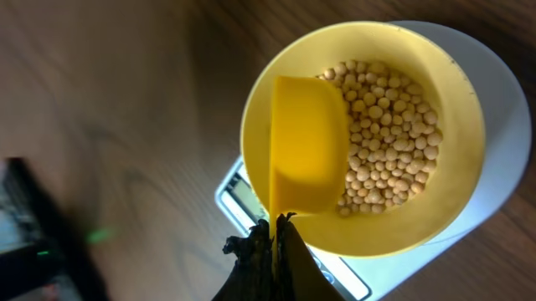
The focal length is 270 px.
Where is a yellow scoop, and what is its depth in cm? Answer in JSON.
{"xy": [310, 119], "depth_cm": 10.2}
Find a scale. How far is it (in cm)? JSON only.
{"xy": [363, 278], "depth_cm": 19.5}
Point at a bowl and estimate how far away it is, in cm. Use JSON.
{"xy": [363, 235], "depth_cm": 15.3}
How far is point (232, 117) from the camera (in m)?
0.265
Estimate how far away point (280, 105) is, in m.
0.102
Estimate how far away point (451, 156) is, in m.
0.137
